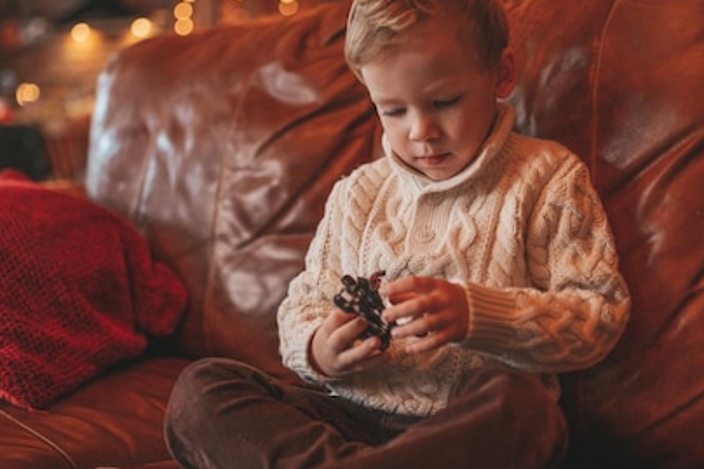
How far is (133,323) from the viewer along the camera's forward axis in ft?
6.53

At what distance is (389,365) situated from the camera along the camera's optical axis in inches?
54.9

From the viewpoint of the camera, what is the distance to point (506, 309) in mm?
1255

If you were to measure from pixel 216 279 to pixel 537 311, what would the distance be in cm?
84

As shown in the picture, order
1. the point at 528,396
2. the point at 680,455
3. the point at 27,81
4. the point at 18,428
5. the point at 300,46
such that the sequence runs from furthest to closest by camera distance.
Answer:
the point at 27,81 > the point at 300,46 > the point at 18,428 > the point at 680,455 > the point at 528,396

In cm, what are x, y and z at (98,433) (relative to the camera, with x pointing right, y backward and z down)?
(-37, -159, 29)

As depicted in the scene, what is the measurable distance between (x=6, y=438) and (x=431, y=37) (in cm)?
80

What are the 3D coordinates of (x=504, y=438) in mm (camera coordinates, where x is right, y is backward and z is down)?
(152, -1098, 204)

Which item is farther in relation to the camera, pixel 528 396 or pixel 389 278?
pixel 389 278

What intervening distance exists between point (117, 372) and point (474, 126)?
0.86m

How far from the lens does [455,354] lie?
54.2 inches

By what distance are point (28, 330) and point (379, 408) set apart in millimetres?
701

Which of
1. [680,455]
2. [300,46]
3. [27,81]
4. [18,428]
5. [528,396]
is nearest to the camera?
[528,396]

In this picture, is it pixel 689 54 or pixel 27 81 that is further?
pixel 27 81

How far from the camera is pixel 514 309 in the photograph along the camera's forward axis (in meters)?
1.26

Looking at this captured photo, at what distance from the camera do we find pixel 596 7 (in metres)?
1.53

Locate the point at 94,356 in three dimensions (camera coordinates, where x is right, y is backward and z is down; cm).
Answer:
(-43, -185, 20)

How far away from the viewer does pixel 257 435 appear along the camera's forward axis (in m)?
1.25

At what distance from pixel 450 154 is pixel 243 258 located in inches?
24.9

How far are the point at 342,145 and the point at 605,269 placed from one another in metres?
0.65

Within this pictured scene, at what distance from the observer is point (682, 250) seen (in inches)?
54.4

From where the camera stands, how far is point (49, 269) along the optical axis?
6.27ft

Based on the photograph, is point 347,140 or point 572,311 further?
point 347,140
